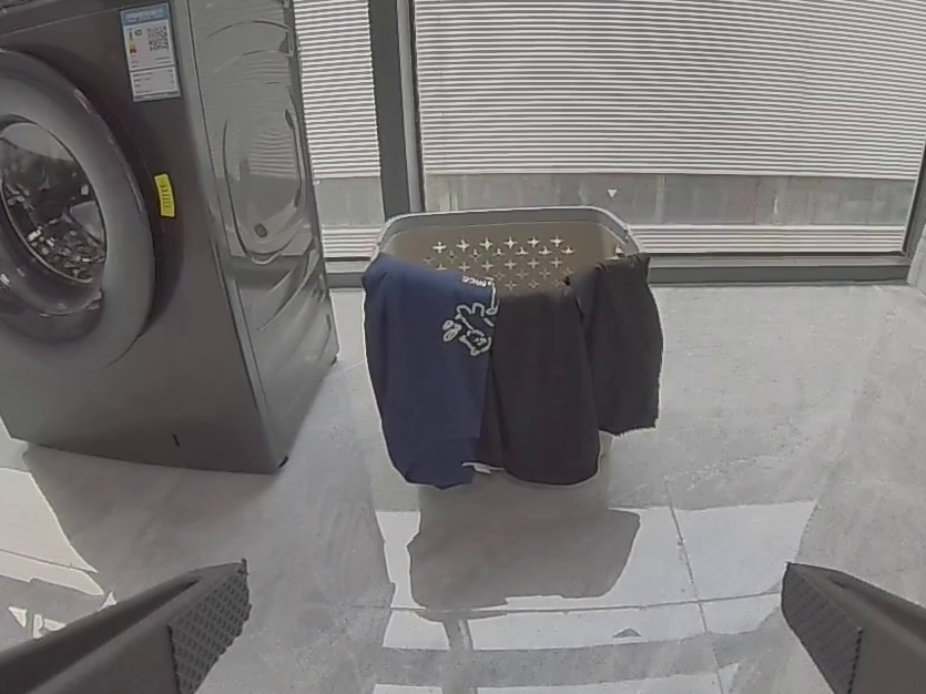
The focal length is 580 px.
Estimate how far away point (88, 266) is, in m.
0.794
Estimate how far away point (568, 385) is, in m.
0.763
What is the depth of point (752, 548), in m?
0.727
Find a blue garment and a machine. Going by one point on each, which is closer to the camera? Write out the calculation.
Blue garment: pixel (428, 319), depth ≈ 70.9 cm
Machine: pixel (95, 78), depth ≈ 59.3 cm
Comparison: 59.3 < 70.9
Closer: machine
